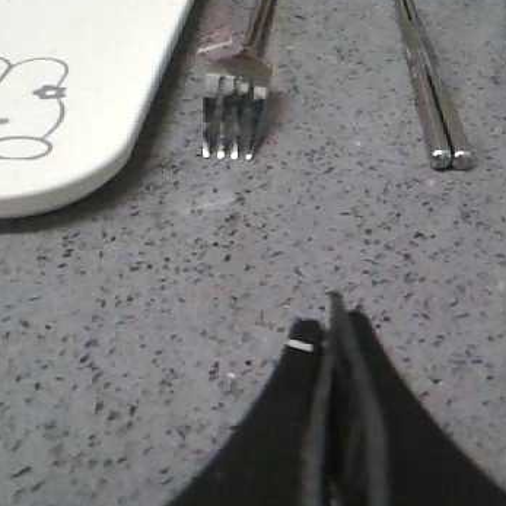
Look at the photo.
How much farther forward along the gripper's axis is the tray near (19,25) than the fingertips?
roughly 216 millimeters
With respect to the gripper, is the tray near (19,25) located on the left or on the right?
left
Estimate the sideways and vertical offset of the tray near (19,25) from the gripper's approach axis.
left: 134 millimeters and up: 22 millimeters
